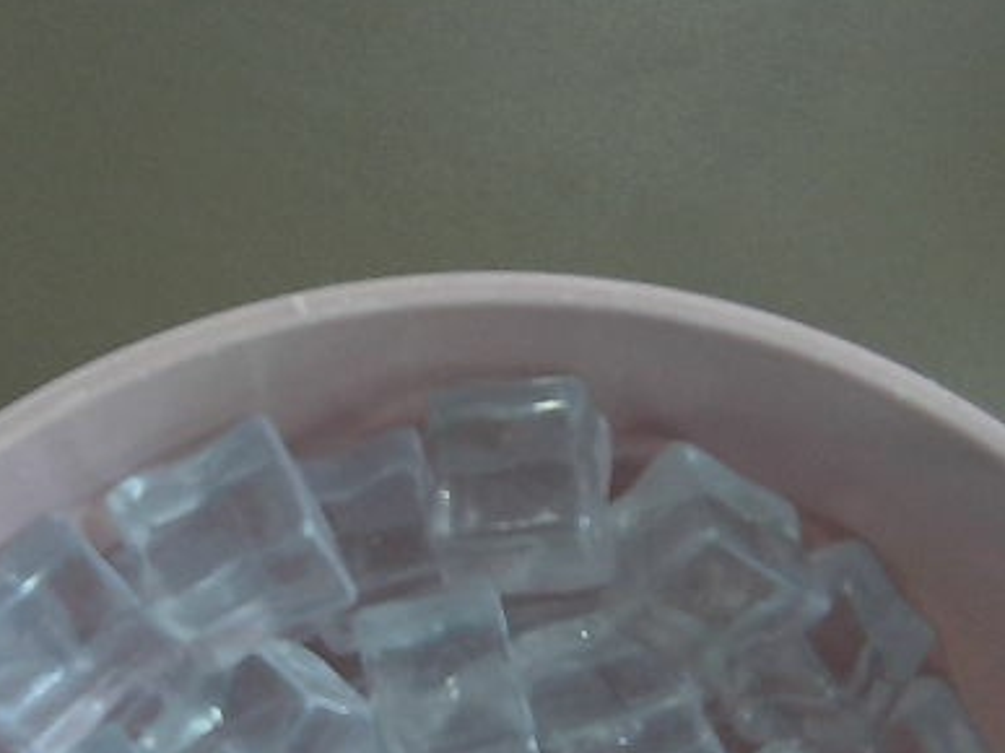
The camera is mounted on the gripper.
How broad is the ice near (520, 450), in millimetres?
23 mm.

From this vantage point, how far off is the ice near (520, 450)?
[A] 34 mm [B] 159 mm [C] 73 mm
[B] 159 mm

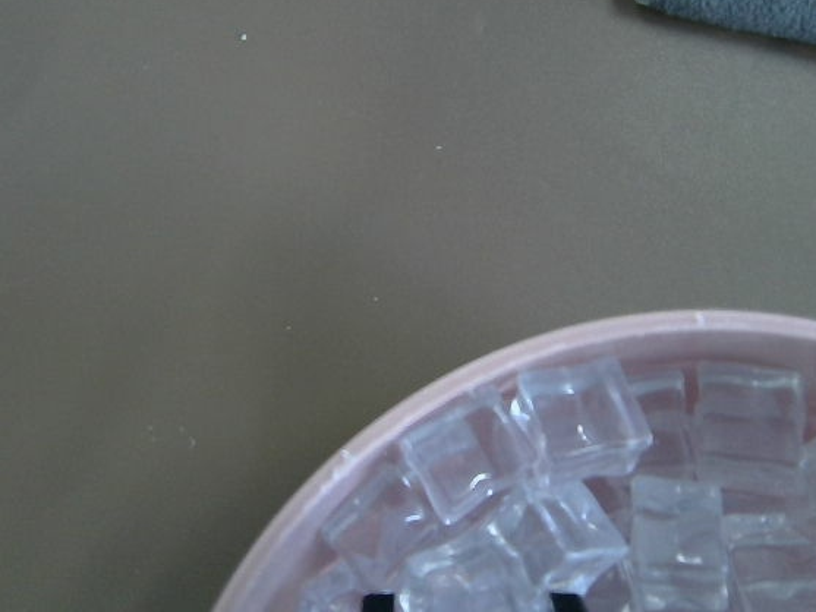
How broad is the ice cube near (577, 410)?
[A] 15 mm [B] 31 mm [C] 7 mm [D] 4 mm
[B] 31 mm

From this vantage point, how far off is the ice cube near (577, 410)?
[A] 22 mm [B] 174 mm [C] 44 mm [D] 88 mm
[B] 174 mm

